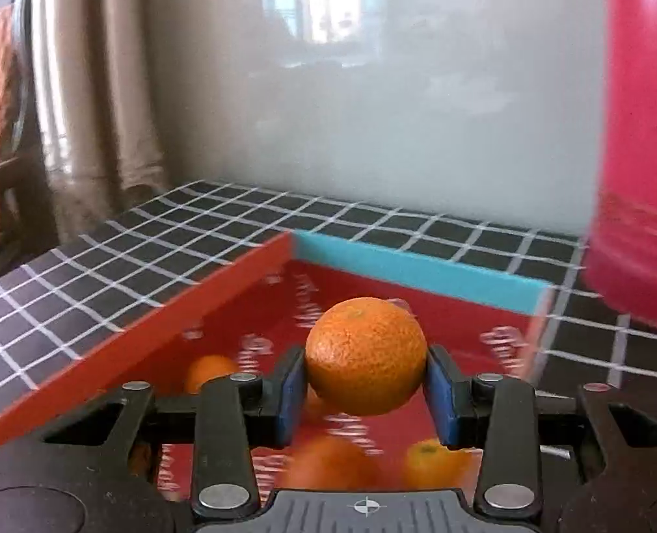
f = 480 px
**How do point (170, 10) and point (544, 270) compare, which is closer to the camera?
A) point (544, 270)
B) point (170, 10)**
A) point (544, 270)

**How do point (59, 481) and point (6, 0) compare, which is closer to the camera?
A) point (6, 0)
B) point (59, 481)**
B) point (59, 481)

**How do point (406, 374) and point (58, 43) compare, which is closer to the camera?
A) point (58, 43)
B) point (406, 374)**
B) point (406, 374)

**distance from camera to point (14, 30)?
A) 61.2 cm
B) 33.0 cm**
A) 61.2 cm

